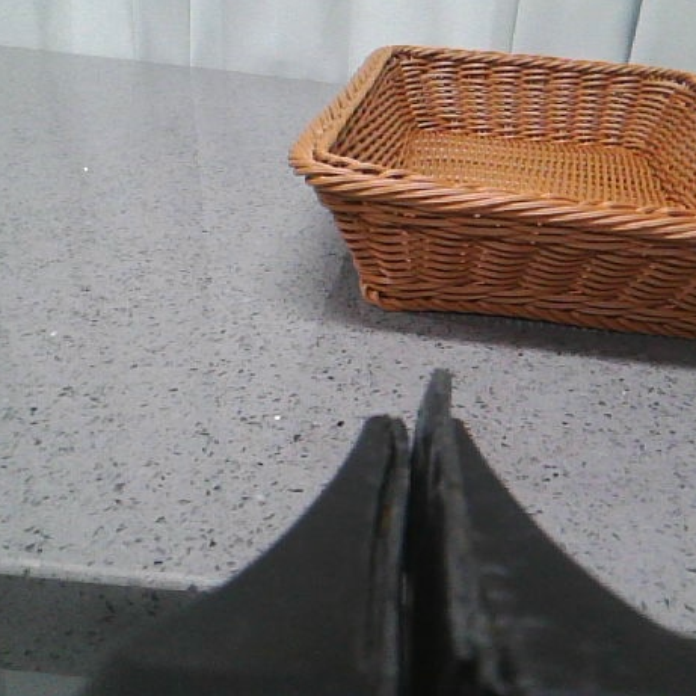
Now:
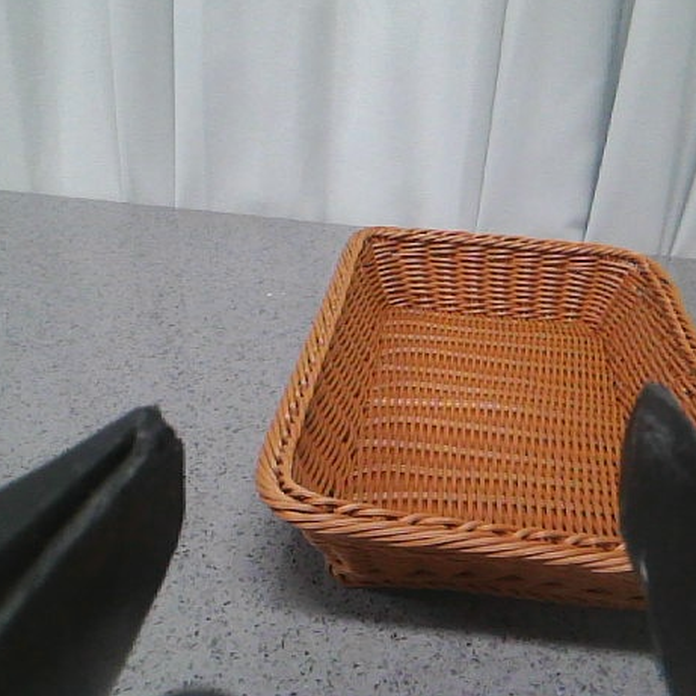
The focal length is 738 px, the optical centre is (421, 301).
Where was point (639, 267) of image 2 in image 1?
[687, 83]
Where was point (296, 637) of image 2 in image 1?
[332, 340]
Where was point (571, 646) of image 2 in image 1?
[633, 362]
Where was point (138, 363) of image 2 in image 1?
[153, 158]
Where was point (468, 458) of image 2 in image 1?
hidden
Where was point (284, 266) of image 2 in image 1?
[305, 108]
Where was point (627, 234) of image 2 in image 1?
hidden
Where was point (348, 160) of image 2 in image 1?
[370, 14]
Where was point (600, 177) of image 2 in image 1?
[637, 30]
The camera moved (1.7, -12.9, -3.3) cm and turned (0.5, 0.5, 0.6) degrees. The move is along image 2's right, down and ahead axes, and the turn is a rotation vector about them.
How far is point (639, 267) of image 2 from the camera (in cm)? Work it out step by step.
In image 1: (687, 83)
Lens distortion: small
Without the rotation = (687, 83) rotated by (-0.5, -0.5, -0.6) degrees = (677, 88)
Parallax in y = 88 − 267 = -179 px
Pixels from centre = 88 − 301 = -213 px
Depth = (focal length × move down − pixels from centre × move ahead) / parallax = (738 × (-12.9) − (-213) × (-3.3)) / (-179) = (-9520.2 − 702.9) / (-179) = -10223.1 / (-179) = 57.1 cm
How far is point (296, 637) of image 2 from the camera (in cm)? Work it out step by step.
In image 1: (332, 340)
Lens distortion: small
Without the rotation = (332, 340) rotated by (-0.5, -0.5, -0.6) degrees = (326, 347)
Parallax in y = 347 − 637 = -290 px
Pixels from centre = 347 − 301 = 46 px
Depth = (focal length × move down − pixels from centre × move ahead) / parallax = (738 × (-12.9) − 46 × (-3.3)) / (-290) = (-9520.2 − (-151.8)) / (-290) = -9368.4 / (-290) = 32.3 cm
